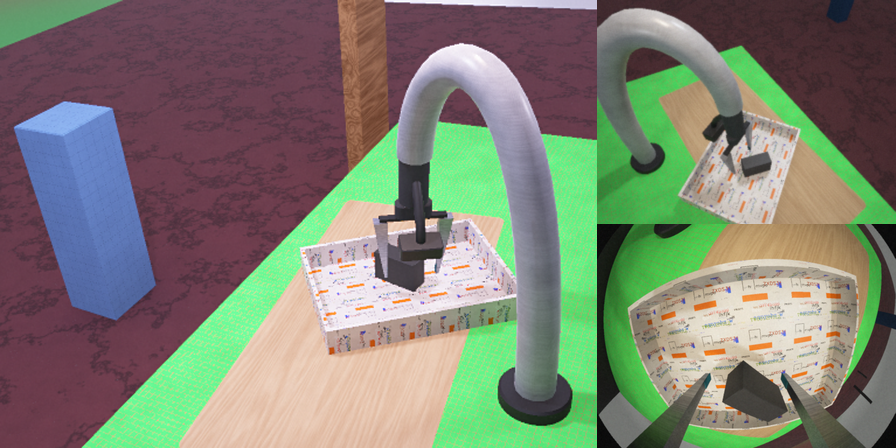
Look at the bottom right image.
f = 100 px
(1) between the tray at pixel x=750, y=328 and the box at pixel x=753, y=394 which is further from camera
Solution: tray
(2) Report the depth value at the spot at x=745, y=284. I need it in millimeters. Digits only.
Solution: 107
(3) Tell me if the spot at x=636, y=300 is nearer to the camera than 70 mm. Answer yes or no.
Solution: No
